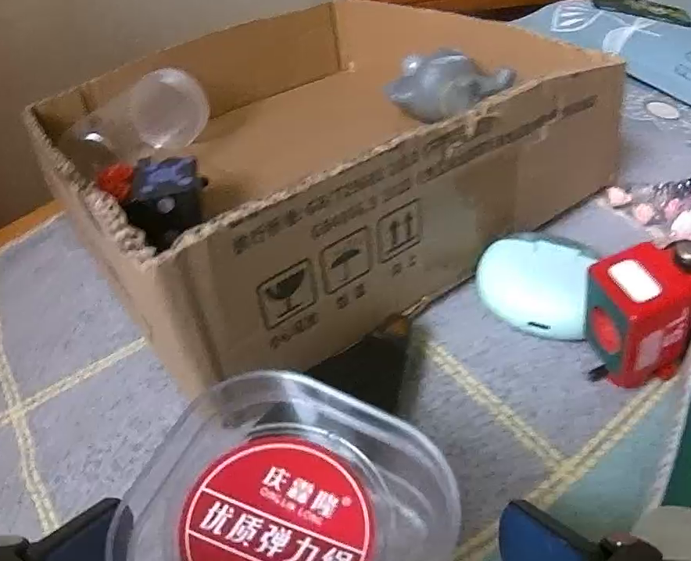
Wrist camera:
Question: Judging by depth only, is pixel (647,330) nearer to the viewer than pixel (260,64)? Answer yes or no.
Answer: yes

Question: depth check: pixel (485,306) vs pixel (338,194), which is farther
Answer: pixel (485,306)

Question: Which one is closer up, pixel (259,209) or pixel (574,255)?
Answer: pixel (259,209)

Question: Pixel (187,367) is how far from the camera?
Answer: 178 millimeters

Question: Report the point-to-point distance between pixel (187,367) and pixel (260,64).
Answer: 300 millimeters

